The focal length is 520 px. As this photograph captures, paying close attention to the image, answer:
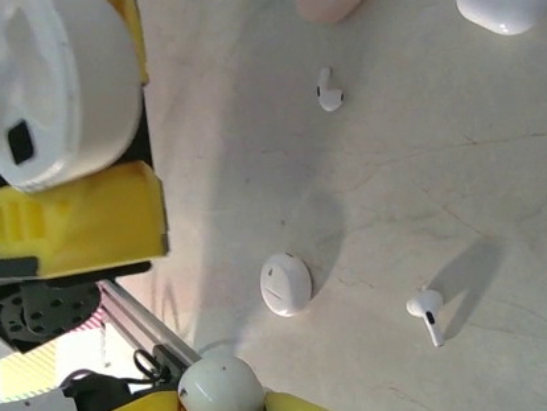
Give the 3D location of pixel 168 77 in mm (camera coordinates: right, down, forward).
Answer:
(-118, -144, 579)

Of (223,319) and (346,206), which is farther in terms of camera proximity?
(223,319)

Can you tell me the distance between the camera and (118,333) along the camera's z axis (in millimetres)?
760

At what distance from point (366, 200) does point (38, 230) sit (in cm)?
26.1

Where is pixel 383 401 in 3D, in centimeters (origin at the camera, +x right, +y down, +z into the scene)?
(7.3, 13.1, 35.1)

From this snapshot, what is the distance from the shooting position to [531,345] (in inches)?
10.73

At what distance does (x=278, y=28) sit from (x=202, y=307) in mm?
286

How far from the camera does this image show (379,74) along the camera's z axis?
343 mm

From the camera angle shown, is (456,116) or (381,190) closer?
(456,116)

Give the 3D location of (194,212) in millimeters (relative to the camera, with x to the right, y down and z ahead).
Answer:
(-83, 7, 545)

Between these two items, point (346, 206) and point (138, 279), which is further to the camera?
point (138, 279)

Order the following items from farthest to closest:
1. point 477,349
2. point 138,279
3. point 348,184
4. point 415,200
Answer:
1. point 138,279
2. point 348,184
3. point 415,200
4. point 477,349

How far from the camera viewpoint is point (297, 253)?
0.415 m

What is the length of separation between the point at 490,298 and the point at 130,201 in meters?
0.229

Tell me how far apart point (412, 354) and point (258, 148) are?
21.0 cm

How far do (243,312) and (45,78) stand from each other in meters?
0.407

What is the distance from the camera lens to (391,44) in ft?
1.098

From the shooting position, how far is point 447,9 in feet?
0.998

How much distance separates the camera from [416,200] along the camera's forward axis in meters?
0.324

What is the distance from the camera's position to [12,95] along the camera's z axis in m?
0.105

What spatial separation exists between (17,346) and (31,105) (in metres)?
0.422

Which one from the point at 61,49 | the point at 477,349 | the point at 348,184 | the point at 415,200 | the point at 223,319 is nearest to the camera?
the point at 61,49

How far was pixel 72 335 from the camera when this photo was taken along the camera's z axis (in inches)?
30.99
